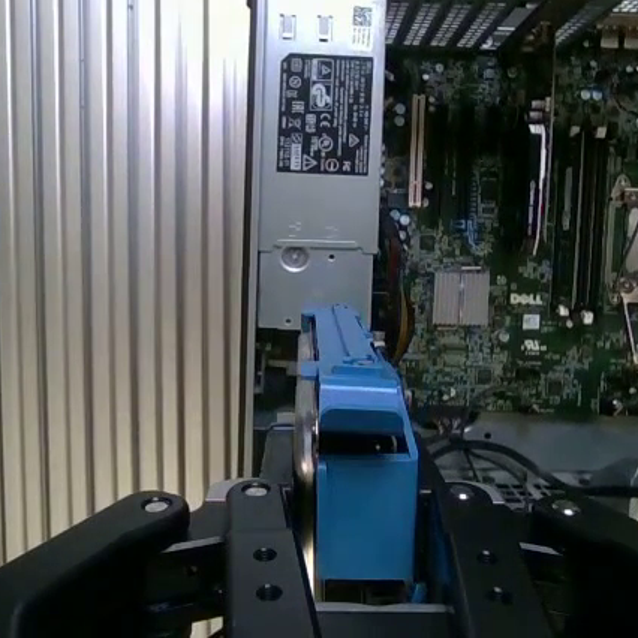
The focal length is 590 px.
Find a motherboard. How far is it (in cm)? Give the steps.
Position in the image: (572, 267)
Endpoints: (565, 413), (584, 41)
Span in the image = √((584 - 565)² + (413 - 41)²) = 372 px
Actual span ≈ 29.7 cm
Distance = focal length · actual span / span in the image = 590 · 29.7 / 372 = 47.1 cm
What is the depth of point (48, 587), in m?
0.09
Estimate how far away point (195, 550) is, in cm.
10.5
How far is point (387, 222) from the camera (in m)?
0.42
